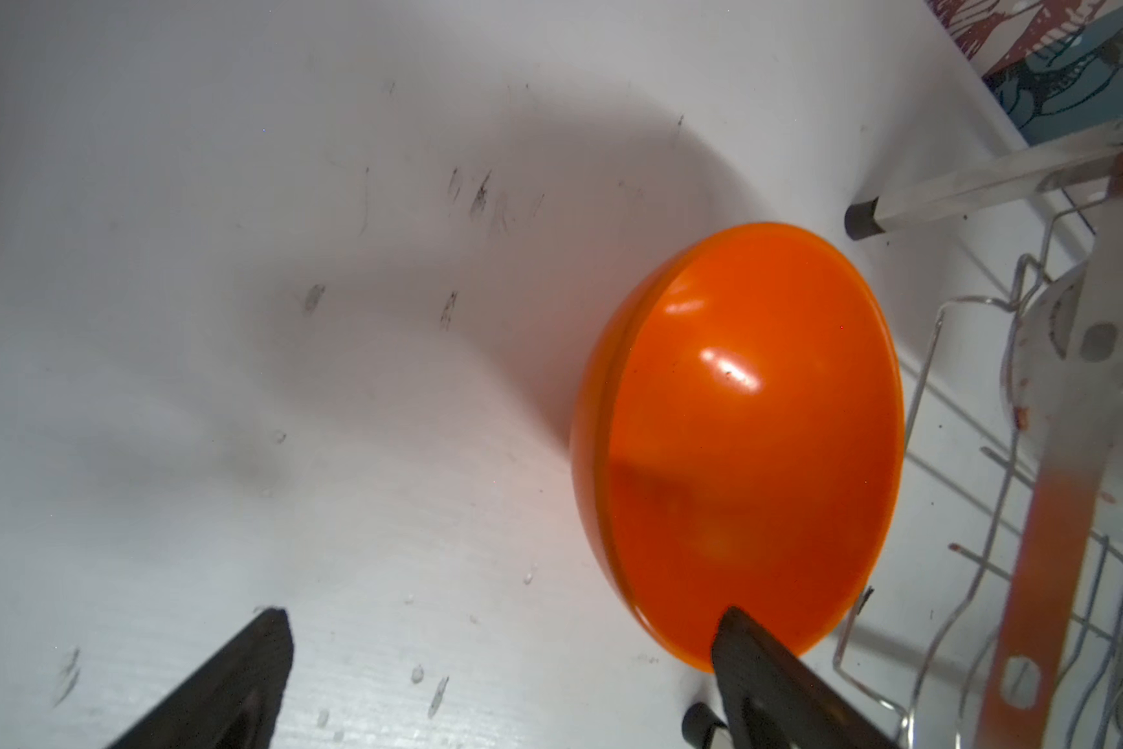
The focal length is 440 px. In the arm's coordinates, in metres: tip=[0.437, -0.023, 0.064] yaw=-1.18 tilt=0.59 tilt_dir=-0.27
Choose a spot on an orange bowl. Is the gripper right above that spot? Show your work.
Orange bowl: at (736, 430)
Where the gripper would land: (435, 547)
Gap right in the picture ≈ 0.101 m
Gap up in the picture ≈ 0.033 m
Picture right, in the arm's axes = (cos(yaw), sin(yaw)) = (cos(-1.18), sin(-1.18)) = (0.381, -0.925)
Picture up, in the arm's axes = (-sin(yaw), cos(yaw)) = (0.925, 0.381)
Move = gap right * picture right + gap up * picture up = 0.101 * (0.381, -0.925) + 0.033 * (0.925, 0.381) = (0.069, -0.081) m
New position = tip + move = (0.437, -0.023) + (0.069, -0.081) = (0.506, -0.104) m
Distance to move = sqrt(0.069^2 + (-0.081)^2) = 0.106 m
Lined up (within 0.02 m)? 0.106 >= 0.02, so no
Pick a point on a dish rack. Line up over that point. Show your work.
Dish rack: at (1008, 700)
Where the gripper would land: (435, 547)
Gap right in the picture ≈ 0.136 m
Gap up in the picture ≈ -0.031 m
Picture right, in the arm's axes = (cos(yaw), sin(yaw)) = (cos(-1.18), sin(-1.18)) = (0.381, -0.925)
Picture up, in the arm's axes = (-sin(yaw), cos(yaw)) = (0.925, 0.381)
Move = gap right * picture right + gap up * picture up = 0.136 * (0.381, -0.925) + (-0.031) * (0.925, 0.381) = (0.023, -0.138) m
New position = tip + move = (0.437, -0.023) + (0.023, -0.138) = (0.460, -0.161) m
Distance to move = sqrt(0.023^2 + (-0.138)^2) = 0.140 m
Lined up already (within 0.02 m)? 0.140 >= 0.02, so no
